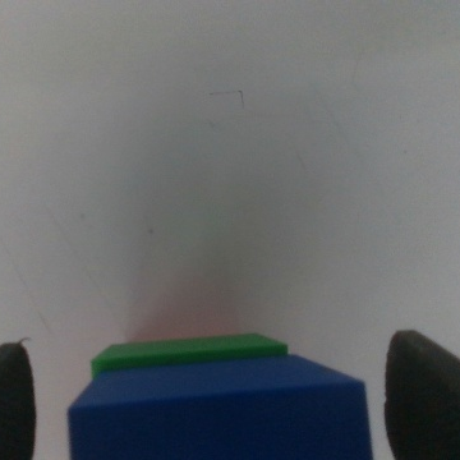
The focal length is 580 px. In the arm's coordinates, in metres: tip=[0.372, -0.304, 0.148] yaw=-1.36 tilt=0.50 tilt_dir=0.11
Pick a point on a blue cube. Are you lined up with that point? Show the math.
Blue cube: at (219, 412)
Spot straight below the gripper: (197, 339)
Gap right in the picture: about 0.001 m
Gap up in the picture: about -0.010 m
Picture right, in the arm's axes = (cos(yaw), sin(yaw)) = (cos(-1.36), sin(-1.36)) = (0.209, -0.978)
Picture up, in the arm's axes = (-sin(yaw), cos(yaw)) = (0.978, 0.209)
Move = gap right * picture right + gap up * picture up = 0.001 * (0.209, -0.978) + (-0.010) * (0.978, 0.209) = (-0.010, -0.003) m
Goal = tip + move = (0.372, -0.304) + (-0.010, -0.003) = (0.362, -0.307) m
Length of the move = sqrt((-0.010)^2 + (-0.003)^2) = 0.010 m
Lined up (within 0.02 m)? 0.010 < 0.02, so yes
